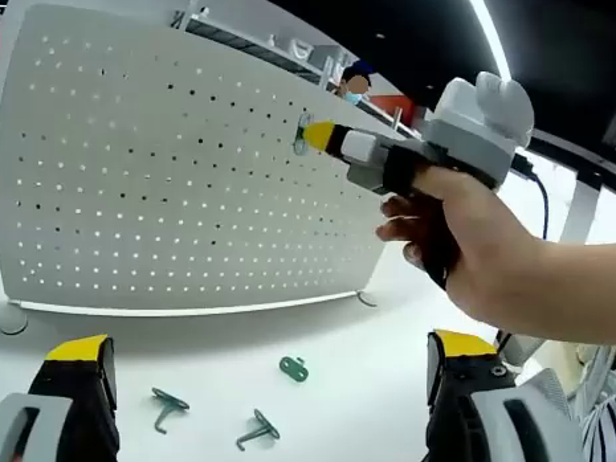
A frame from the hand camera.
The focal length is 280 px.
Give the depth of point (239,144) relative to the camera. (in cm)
32.2
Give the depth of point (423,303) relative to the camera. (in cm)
73.1
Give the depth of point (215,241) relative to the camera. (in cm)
36.4
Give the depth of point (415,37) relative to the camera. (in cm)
256.8
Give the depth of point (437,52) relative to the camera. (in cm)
271.0
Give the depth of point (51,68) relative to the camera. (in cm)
14.8
